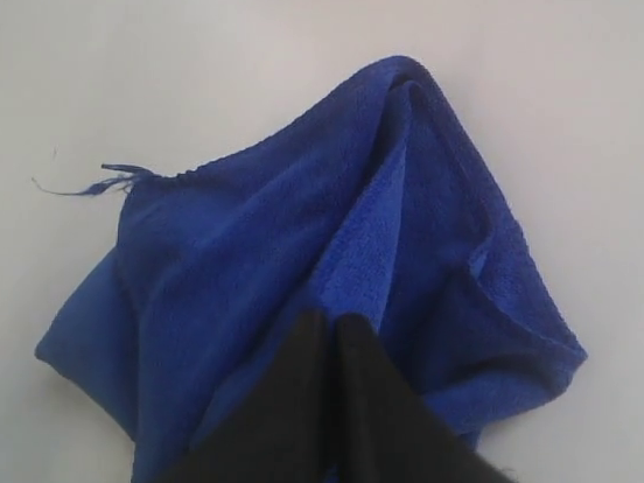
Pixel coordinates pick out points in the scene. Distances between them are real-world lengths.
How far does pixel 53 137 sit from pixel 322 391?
0.338m

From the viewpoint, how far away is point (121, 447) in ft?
0.902

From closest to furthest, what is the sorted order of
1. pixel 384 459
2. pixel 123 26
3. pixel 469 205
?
pixel 384 459 → pixel 469 205 → pixel 123 26

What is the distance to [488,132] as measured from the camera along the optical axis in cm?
23.2

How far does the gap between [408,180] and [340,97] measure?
1.66 inches

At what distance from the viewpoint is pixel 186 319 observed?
0.214 metres

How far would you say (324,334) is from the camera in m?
0.106

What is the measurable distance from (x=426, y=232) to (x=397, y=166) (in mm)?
27

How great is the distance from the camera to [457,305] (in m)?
0.194

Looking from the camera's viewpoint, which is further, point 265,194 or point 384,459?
point 265,194

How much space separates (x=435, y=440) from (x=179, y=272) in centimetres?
16.0

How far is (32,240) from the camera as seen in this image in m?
0.351

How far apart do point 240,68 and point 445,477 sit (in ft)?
0.912

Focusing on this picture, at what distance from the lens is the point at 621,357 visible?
0.191 metres

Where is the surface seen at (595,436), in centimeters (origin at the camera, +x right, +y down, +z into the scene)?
(8.7, 6.2, 18.8)

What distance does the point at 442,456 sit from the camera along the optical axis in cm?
7.1

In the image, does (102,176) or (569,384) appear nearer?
(569,384)

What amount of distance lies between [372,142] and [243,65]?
0.126 meters

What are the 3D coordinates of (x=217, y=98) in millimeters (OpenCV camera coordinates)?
(-57, -78, 311)

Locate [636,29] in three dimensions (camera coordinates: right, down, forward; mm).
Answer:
(120, -81, 216)

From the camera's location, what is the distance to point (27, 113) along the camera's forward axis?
393 mm

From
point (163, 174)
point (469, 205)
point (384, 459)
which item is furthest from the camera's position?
point (163, 174)

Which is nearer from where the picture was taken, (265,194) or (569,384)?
(569,384)
